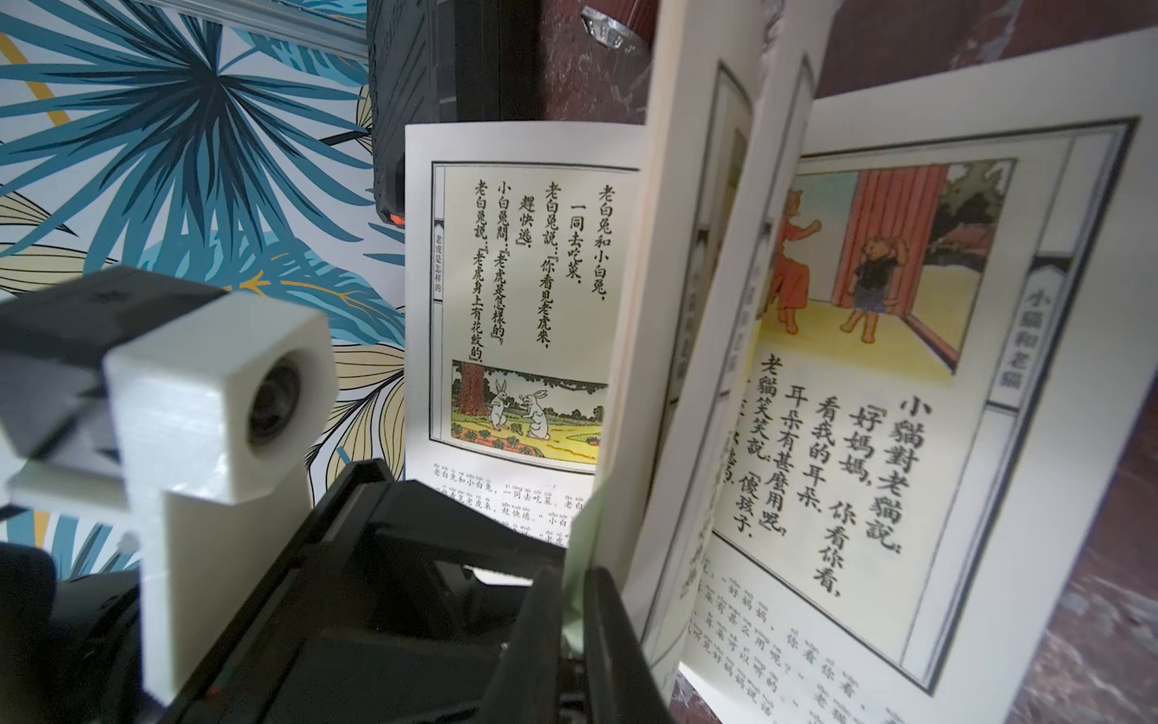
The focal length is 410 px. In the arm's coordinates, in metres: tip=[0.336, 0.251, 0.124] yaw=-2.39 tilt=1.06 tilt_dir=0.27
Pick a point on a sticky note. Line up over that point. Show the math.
Sticky note: at (580, 534)
Spot straight below the gripper: (810, 496)
Offset right in the image ~ 0.002 m
Offset up in the image ~ 0.013 m (measured parallel to the ground, though from here the point appears below the landing spot)
Image right, in the arm's axes = (cos(yaw), sin(yaw)) = (cos(-2.39), sin(-2.39)) = (-0.731, -0.683)
Image up, in the arm's axes = (-sin(yaw), cos(yaw)) = (0.683, -0.731)
Move = offset right * image right + offset up * image up = 0.002 * (-0.731, -0.683) + 0.013 * (0.683, -0.731) = (0.007, -0.011) m
Goal = tip + move = (0.336, 0.251) + (0.007, -0.011) = (0.343, 0.240) m
Distance to move = sqrt(0.007**2 + (-0.011)**2) = 0.013 m
Lined up to begin with (within 0.02 m)? 0.013 < 0.02, so yes
